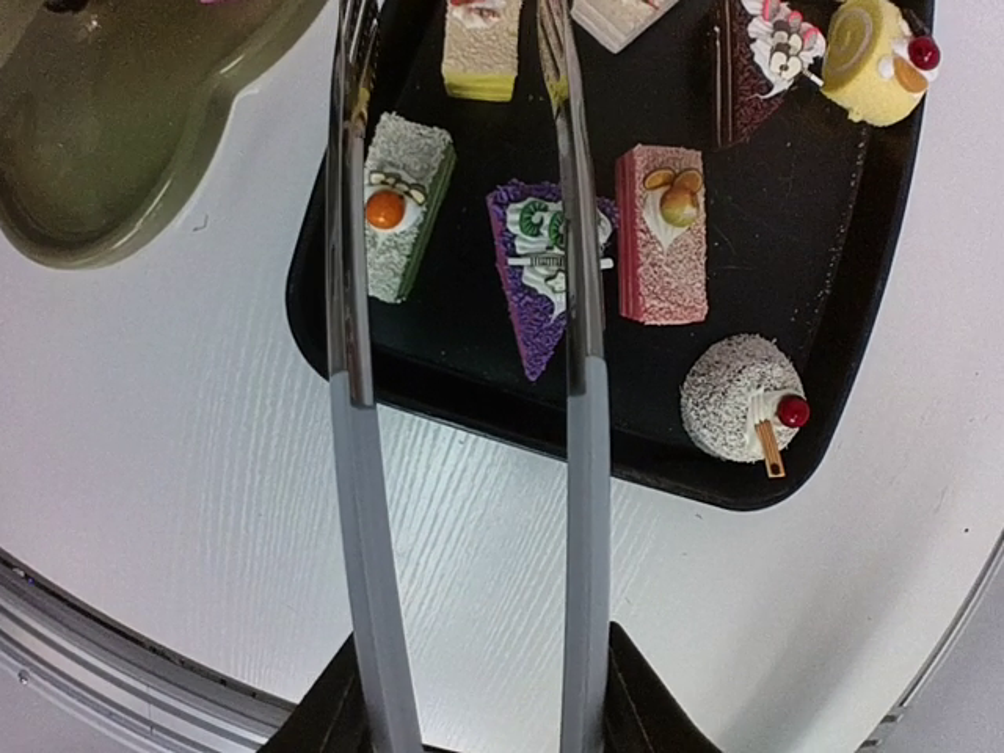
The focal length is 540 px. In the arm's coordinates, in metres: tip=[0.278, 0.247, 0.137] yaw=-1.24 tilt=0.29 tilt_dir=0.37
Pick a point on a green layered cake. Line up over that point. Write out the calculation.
Green layered cake: pixel (410, 160)
Spot straight below the gripper: (491, 441)
Offset right in the image ≈ -0.027 m
Offset up in the image ≈ 0.112 m
Image right, in the arm's axes = (cos(yaw), sin(yaw)) = (cos(-1.24), sin(-1.24)) = (0.325, -0.946)
Image up, in the arm's axes = (-sin(yaw), cos(yaw)) = (0.946, 0.325)
Move = offset right · image right + offset up · image up = -0.027 · (0.325, -0.946) + 0.112 · (0.946, 0.325) = (0.097, 0.062) m
Target = tip + move = (0.278, 0.247) + (0.097, 0.062) = (0.375, 0.309) m
Length of the move = √(0.097² + 0.062²) = 0.115 m
Lined up already (within 0.02 m)? 0.115 ≥ 0.02, so no
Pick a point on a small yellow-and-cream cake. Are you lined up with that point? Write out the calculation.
Small yellow-and-cream cake: pixel (482, 27)
Spot straight below the gripper: (491, 441)
Offset right in the image ≈ -0.001 m
Offset up in the image ≈ 0.163 m
Image right, in the arm's axes = (cos(yaw), sin(yaw)) = (cos(-1.24), sin(-1.24)) = (0.325, -0.946)
Image up, in the arm's axes = (-sin(yaw), cos(yaw)) = (0.946, 0.325)
Move = offset right · image right + offset up · image up = -0.001 · (0.325, -0.946) + 0.163 · (0.946, 0.325) = (0.154, 0.054) m
Target = tip + move = (0.278, 0.247) + (0.154, 0.054) = (0.432, 0.301) m
Length of the move = √(0.154² + 0.054²) = 0.163 m
Lined up (within 0.02 m)? 0.163 ≥ 0.02, so no
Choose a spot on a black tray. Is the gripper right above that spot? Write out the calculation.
Black tray: pixel (800, 254)
Spot straight below the gripper: (491, 441)
Offset right in the image ≈ 0.143 m
Offset up in the image ≈ 0.083 m
Image right, in the arm's axes = (cos(yaw), sin(yaw)) = (cos(-1.24), sin(-1.24)) = (0.325, -0.946)
Image up, in the arm's axes = (-sin(yaw), cos(yaw)) = (0.946, 0.325)
Move = offset right · image right + offset up · image up = 0.143 · (0.325, -0.946) + 0.083 · (0.946, 0.325) = (0.125, -0.108) m
Target = tip + move = (0.278, 0.247) + (0.125, -0.108) = (0.403, 0.139) m
Length of the move = √(0.125² + (-0.108)²) = 0.165 m
Lined up (within 0.02 m)? 0.165 ≥ 0.02, so no
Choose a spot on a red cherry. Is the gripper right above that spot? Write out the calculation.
Red cherry: pixel (793, 408)
Spot straight below the gripper: (491, 441)
Offset right in the image ≈ 0.119 m
Offset up in the image ≈ 0.021 m
Image right, in the arm's axes = (cos(yaw), sin(yaw)) = (cos(-1.24), sin(-1.24)) = (0.325, -0.946)
Image up, in the arm's axes = (-sin(yaw), cos(yaw)) = (0.946, 0.325)
Move = offset right · image right + offset up · image up = 0.119 · (0.325, -0.946) + 0.021 · (0.946, 0.325) = (0.059, -0.106) m
Target = tip + move = (0.278, 0.247) + (0.059, -0.106) = (0.337, 0.141) m
Length of the move = √(0.059² + (-0.106)²) = 0.121 m
Lined up (within 0.02 m)? 0.121 ≥ 0.02, so no
